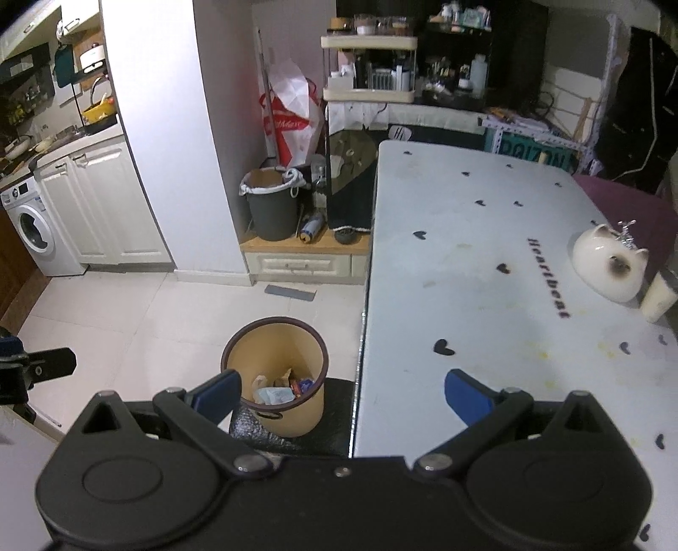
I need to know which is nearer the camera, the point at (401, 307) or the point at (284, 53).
The point at (401, 307).
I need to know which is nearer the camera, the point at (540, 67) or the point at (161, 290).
The point at (540, 67).
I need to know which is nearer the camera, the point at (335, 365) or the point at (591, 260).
The point at (591, 260).
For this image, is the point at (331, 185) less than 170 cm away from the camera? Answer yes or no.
Yes.
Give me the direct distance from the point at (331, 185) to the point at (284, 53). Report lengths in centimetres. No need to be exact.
72 cm.
